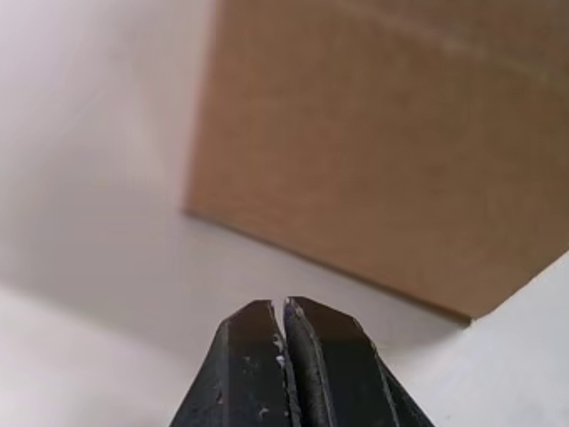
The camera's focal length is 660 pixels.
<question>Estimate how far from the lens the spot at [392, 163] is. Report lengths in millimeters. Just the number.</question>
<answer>102</answer>
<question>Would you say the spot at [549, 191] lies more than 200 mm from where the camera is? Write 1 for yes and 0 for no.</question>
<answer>0</answer>
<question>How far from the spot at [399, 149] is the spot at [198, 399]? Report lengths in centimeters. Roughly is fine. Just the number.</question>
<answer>5</answer>
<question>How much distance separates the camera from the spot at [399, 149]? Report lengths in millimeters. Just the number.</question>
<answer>100</answer>
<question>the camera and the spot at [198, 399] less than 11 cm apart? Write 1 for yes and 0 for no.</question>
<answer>1</answer>
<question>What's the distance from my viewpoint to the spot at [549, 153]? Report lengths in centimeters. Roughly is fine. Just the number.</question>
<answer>10</answer>
